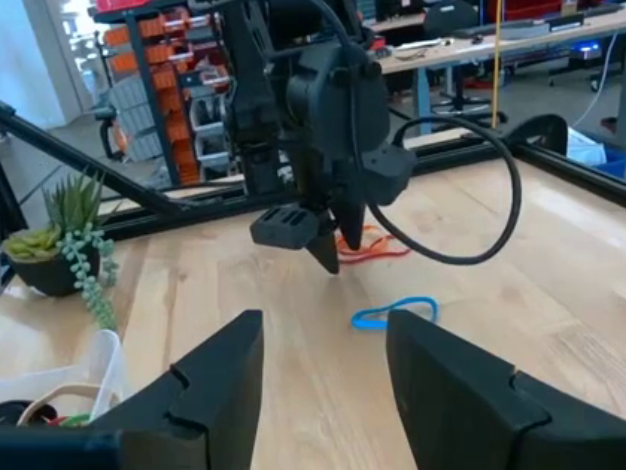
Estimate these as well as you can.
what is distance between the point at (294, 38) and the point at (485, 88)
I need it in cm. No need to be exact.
371
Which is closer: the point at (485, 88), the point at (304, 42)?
point at (304, 42)
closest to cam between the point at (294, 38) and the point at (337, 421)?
point at (337, 421)
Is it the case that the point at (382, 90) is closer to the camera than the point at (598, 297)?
Yes
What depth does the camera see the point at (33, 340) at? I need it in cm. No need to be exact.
46
